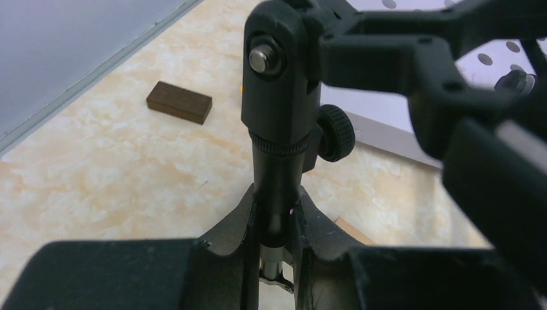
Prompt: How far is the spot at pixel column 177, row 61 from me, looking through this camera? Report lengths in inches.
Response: approx. 13.2 in

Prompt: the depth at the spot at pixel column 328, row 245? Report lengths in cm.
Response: approx. 7.2 cm

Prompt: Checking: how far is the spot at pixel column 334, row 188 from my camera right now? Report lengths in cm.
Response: approx. 28.3 cm

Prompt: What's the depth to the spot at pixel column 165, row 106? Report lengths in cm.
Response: approx. 28.0 cm

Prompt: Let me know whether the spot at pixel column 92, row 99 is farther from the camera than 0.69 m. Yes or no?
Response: no

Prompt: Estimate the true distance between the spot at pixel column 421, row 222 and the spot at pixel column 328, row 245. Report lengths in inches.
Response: approx. 10.0 in

